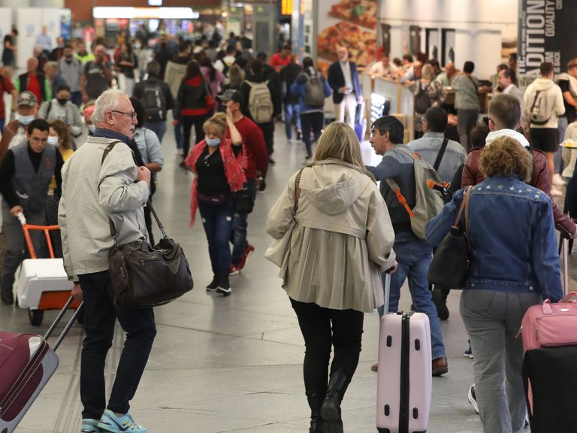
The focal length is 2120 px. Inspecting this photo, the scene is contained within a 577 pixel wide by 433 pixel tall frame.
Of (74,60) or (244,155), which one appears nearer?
(244,155)

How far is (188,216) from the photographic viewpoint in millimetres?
27028

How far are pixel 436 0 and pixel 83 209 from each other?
4079cm

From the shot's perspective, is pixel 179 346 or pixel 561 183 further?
pixel 561 183

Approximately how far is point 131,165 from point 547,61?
2468 centimetres

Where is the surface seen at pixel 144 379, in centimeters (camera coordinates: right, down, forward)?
(-95, 107, 1393)

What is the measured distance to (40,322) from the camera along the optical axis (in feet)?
54.7

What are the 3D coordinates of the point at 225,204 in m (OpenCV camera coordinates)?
(-0.56, -0.11, 18.78)

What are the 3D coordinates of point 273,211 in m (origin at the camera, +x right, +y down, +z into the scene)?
(-0.07, -0.02, 10.60)

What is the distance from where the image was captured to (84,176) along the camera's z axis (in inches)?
410

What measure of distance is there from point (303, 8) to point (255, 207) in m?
32.8

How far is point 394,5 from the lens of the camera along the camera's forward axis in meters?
58.4

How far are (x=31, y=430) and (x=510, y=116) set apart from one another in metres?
3.16

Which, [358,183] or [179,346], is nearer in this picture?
[358,183]

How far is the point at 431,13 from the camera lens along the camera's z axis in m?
51.3

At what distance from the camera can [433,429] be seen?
37.3 ft

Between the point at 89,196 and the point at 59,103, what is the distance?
14482 millimetres

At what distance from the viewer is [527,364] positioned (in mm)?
9183

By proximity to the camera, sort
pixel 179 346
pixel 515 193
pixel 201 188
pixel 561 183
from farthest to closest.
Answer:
pixel 561 183, pixel 201 188, pixel 179 346, pixel 515 193

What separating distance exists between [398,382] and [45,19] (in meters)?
52.7

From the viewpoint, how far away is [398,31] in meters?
57.7

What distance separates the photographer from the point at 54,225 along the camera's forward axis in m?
17.8

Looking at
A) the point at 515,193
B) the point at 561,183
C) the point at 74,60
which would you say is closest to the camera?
the point at 515,193
